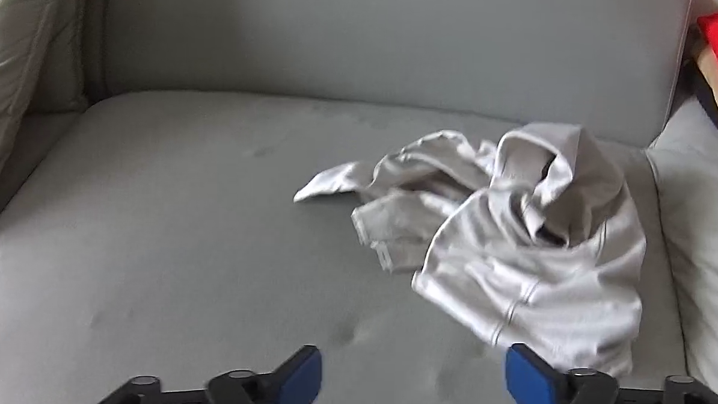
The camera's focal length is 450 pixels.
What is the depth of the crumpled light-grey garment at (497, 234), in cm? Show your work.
Physical span: about 18.8 cm
Opposite edges: (442, 310), (578, 125)
Apparent span = sqrt((578 - 442)^2 + (310 - 125)^2) = 230 px
Depth = focal length * physical span / apparent span = 450 * 18.8 / 230 = 36.8 cm
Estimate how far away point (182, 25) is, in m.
0.47
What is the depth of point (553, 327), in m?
0.33
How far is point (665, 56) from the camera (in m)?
0.47
